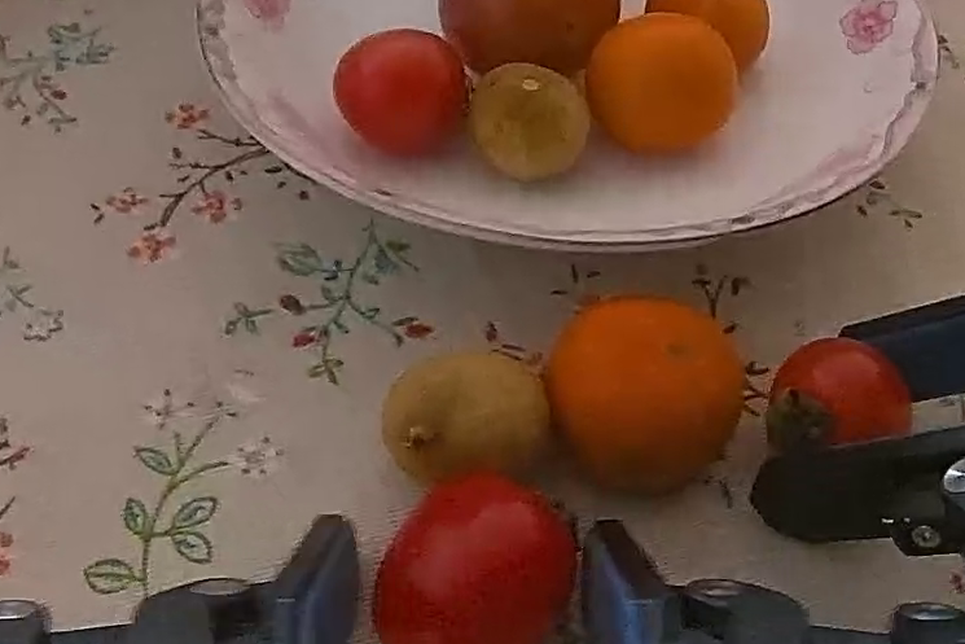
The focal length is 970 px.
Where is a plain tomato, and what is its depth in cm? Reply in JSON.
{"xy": [476, 577], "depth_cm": 13.8}
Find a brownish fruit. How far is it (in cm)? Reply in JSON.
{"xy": [466, 417], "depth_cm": 16.3}
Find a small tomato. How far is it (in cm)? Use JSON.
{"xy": [402, 93], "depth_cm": 20.3}
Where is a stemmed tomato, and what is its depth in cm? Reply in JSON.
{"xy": [842, 391], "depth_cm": 16.1}
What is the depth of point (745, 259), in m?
0.21
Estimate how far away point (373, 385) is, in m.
0.19
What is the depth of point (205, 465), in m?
0.18
